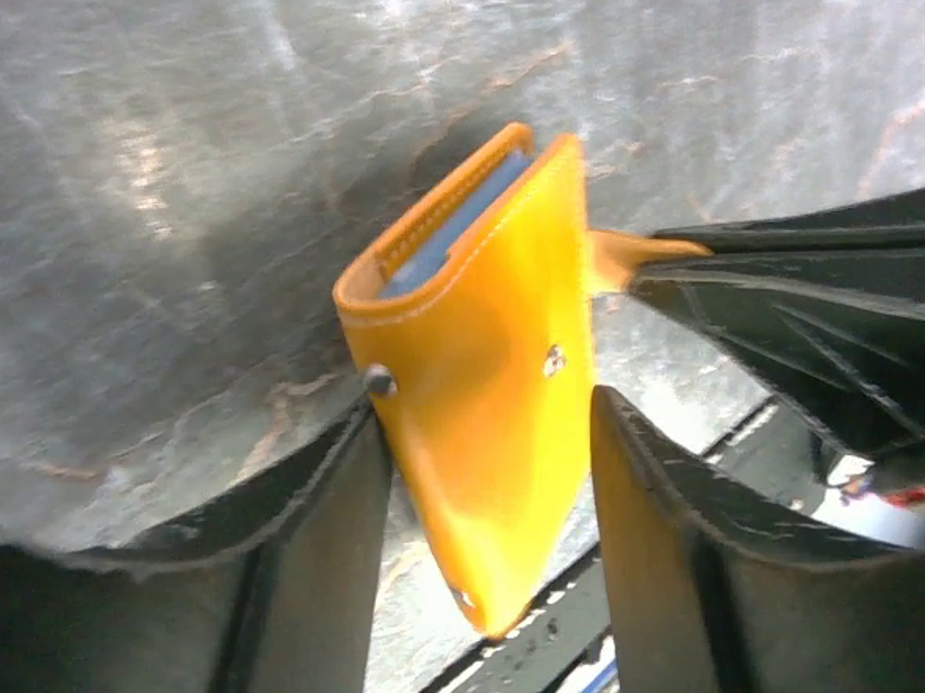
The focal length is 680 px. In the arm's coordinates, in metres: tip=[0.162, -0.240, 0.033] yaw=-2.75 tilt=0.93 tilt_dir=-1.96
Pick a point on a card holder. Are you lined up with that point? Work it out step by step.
Card holder: pixel (462, 301)
Spot straight below the gripper: (490, 403)
Offset right in the picture ≈ -0.014 m
Offset up in the picture ≈ 0.027 m
Picture right, in the arm's axes = (cos(yaw), sin(yaw)) = (cos(-2.75), sin(-2.75)) = (-0.924, -0.382)
Picture up, in the arm's axes = (-sin(yaw), cos(yaw)) = (0.382, -0.924)
Move = offset right × picture right + offset up × picture up = -0.014 × (-0.924, -0.382) + 0.027 × (0.382, -0.924) = (0.023, -0.020) m
New position = tip + move = (0.162, -0.240) + (0.023, -0.020) = (0.185, -0.260) m
Distance to move = √(0.023² + (-0.020)²) = 0.030 m
Lined up (within 0.02 m)? 0.030 ≥ 0.02, so no
